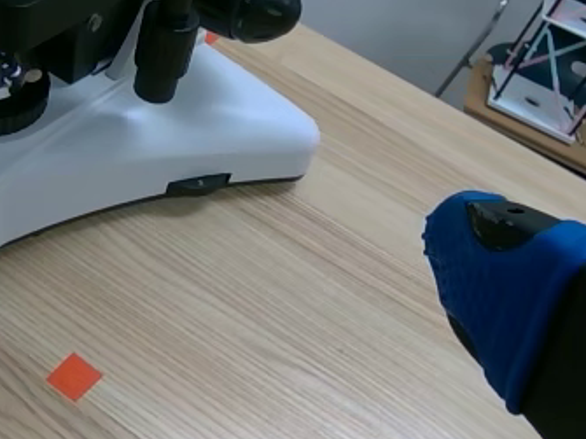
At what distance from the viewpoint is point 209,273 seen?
396 millimetres

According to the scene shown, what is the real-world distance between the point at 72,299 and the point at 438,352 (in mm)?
214

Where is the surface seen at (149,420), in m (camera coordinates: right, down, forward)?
(-0.069, 0.096, 0.324)

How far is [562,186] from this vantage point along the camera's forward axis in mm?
586

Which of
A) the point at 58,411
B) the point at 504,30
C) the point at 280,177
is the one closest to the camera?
the point at 58,411

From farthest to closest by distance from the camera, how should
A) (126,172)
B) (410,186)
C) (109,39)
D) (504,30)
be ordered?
(504,30), (410,186), (126,172), (109,39)

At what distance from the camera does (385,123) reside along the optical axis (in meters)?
0.560

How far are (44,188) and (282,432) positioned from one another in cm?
17.0

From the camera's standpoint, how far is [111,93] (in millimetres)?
362

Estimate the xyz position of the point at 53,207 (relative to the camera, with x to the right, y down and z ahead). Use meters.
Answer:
(-0.125, -0.006, 0.346)

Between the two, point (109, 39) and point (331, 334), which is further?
point (331, 334)

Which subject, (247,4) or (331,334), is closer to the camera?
(247,4)

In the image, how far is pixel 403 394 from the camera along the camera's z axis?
1.274 feet

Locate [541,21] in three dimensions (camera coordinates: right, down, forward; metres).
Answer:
(0.427, -0.344, 1.219)

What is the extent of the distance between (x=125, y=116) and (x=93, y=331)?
0.115 meters

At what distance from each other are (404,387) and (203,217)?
0.504ft

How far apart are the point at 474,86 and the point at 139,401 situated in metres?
1.105

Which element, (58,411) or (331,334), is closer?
(58,411)

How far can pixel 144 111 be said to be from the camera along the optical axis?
374 millimetres

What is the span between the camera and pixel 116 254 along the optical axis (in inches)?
14.98

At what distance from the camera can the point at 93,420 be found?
0.314 metres

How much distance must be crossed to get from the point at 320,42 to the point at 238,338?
33.2 centimetres

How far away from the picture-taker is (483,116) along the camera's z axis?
1233 mm
